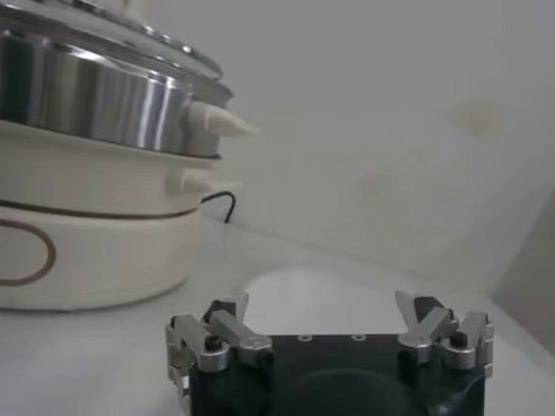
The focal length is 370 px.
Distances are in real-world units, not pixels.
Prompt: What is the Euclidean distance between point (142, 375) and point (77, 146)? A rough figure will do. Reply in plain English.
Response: Roughly 17 cm in a straight line.

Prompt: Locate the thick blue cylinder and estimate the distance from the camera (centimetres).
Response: This image doesn't seem to have a thick blue cylinder in it.

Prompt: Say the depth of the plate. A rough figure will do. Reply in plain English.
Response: Roughly 46 cm.

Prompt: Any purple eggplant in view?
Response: No.

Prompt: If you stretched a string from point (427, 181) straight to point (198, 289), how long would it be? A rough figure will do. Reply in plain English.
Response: Just about 49 cm.

